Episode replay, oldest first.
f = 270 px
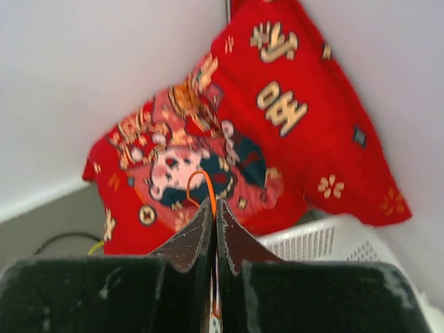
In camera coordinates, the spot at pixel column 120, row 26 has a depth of 51.5 cm.
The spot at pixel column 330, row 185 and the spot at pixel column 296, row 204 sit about 14.4 cm from each other.
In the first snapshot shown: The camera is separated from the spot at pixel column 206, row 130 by 52.7 cm.
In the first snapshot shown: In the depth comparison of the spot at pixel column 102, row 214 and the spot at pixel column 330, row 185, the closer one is the spot at pixel column 330, row 185.
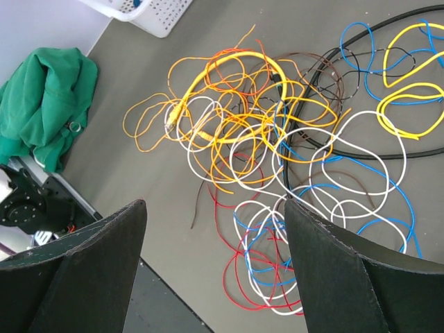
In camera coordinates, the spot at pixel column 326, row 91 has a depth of 39.3 cm.
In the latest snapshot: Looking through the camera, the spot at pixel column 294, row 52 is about 42.5 cm away.
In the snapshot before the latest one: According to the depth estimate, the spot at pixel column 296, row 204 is 55.9 cm from the camera.
